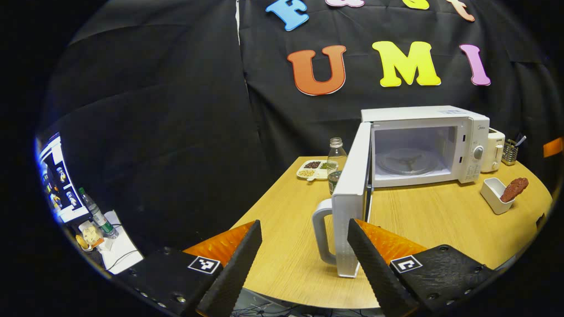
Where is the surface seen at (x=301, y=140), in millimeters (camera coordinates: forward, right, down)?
(907, 101, -107)

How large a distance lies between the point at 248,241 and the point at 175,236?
0.83m

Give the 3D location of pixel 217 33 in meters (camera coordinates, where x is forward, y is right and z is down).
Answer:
(0.651, -0.368, -0.712)

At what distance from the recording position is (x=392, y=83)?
64.8cm

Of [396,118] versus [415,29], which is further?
[415,29]

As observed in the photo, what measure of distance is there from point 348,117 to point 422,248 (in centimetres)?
80.6

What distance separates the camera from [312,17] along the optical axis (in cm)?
63.7

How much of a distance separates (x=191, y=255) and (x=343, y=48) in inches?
37.42

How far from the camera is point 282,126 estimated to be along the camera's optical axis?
0.92 metres

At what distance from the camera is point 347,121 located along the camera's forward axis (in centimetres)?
79.4

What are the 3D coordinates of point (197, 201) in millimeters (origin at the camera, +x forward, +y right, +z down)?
(754, -403, 235)

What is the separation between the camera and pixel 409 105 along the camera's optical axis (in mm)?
653

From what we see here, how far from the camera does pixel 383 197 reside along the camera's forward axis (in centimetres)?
42.8

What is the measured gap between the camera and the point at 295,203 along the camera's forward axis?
0.51m

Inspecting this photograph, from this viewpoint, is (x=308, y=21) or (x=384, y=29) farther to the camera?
(x=308, y=21)

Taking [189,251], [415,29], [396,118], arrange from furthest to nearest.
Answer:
1. [415,29]
2. [396,118]
3. [189,251]

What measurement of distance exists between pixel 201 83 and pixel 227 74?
0.16 meters

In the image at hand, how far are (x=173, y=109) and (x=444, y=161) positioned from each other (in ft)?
3.39

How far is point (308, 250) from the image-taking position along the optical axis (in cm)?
32.8

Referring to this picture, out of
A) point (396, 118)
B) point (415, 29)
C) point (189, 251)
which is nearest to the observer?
point (189, 251)

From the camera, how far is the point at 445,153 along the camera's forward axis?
1.233ft

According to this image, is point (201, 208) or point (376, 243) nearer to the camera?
point (376, 243)

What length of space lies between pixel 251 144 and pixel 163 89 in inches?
21.68
